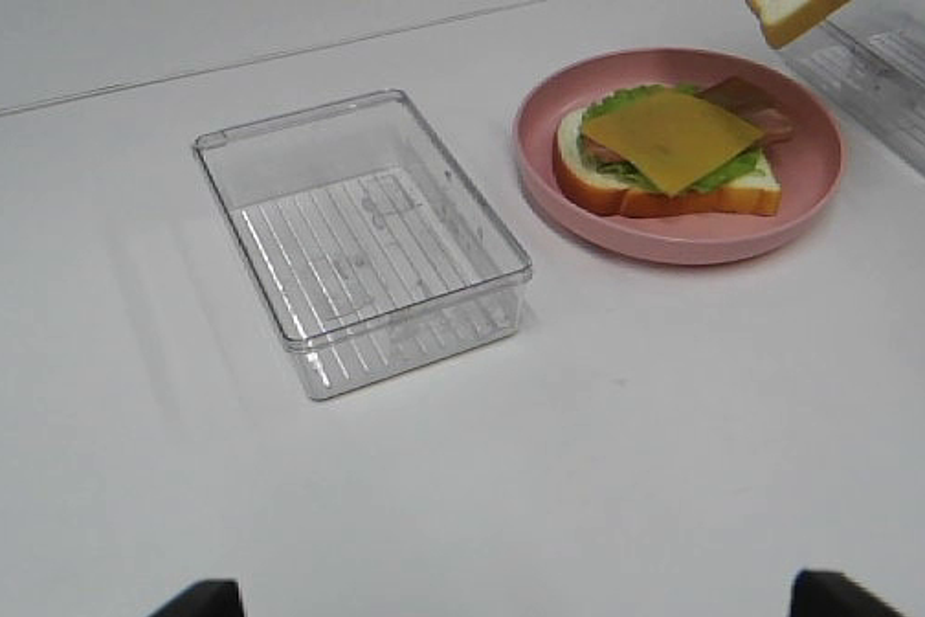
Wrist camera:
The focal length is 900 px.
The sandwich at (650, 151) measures 134 mm across.
